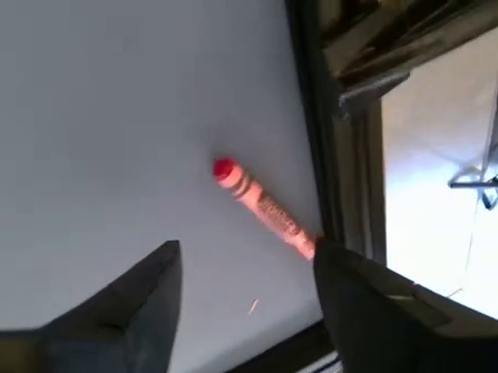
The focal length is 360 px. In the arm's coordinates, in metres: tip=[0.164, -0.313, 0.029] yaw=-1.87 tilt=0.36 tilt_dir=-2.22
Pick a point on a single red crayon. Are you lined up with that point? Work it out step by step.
Single red crayon: at (262, 206)
Where the gripper would land: (207, 206)
Gap right in the image ≈ 0.021 m
Gap up in the image ≈ -0.002 m
Image right, in the arm's axes = (cos(yaw), sin(yaw)) = (cos(-1.87), sin(-1.87)) = (-0.295, -0.956)
Image up, in the arm's axes = (-sin(yaw), cos(yaw)) = (0.956, -0.295)
Move = gap right * image right + gap up * image up = 0.021 * (-0.295, -0.956) + (-0.002) * (0.956, -0.295) = (-0.008, -0.019) m
New position = tip + move = (0.164, -0.313) + (-0.008, -0.019) = (0.156, -0.332) m
Length of the move = sqrt((-0.008)^2 + (-0.019)^2) = 0.021 m
Lined up (within 0.02 m)? 0.021 >= 0.02, so no
